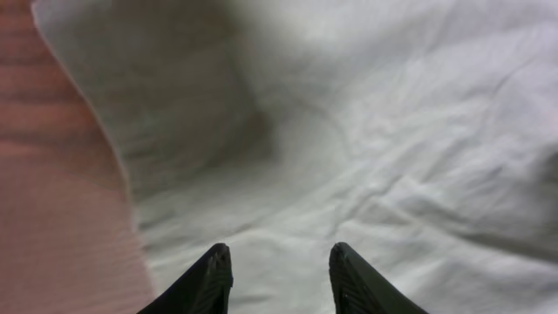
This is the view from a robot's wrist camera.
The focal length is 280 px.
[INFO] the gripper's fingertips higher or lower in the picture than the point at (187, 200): lower
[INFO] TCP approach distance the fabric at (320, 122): 3.2 inches
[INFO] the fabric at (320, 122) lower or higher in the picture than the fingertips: higher
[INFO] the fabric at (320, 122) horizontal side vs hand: right
